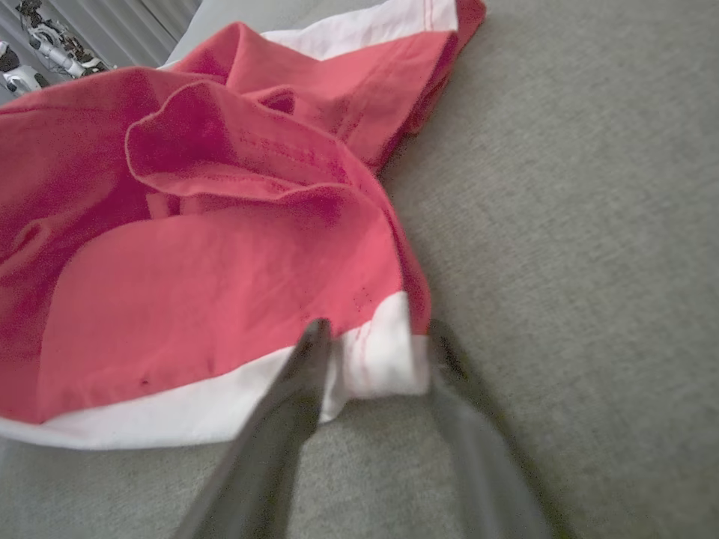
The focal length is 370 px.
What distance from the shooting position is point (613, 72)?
4.49 inches

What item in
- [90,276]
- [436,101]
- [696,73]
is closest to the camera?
[696,73]

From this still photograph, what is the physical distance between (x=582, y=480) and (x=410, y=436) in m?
0.040

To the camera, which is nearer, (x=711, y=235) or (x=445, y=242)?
(x=711, y=235)

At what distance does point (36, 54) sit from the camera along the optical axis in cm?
300.9

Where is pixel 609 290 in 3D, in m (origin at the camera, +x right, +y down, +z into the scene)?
(0.060, 0.005, 0.086)

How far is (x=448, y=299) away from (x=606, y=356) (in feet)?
0.134

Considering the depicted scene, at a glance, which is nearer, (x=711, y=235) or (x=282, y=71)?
(x=711, y=235)

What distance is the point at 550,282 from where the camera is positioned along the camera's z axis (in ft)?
0.306

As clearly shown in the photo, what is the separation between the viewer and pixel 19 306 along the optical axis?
0.604ft

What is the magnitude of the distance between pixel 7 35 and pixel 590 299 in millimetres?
4335

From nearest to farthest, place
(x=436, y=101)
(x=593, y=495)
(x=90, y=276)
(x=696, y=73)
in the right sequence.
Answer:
(x=593, y=495), (x=696, y=73), (x=436, y=101), (x=90, y=276)

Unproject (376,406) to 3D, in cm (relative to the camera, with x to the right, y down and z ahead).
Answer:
(0.5, 4.0, 10.4)

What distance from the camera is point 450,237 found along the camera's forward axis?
0.113 metres

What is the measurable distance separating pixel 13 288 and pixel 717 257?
0.273 m

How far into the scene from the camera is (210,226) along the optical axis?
15.6 centimetres

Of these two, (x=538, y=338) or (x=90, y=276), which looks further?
(x=90, y=276)

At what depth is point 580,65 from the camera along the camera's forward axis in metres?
0.122

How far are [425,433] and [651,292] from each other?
64 millimetres

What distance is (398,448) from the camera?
0.094 metres

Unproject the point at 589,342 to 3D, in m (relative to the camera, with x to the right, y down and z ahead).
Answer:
(0.054, 0.017, 0.083)

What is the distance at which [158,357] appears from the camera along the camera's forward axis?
0.148 meters
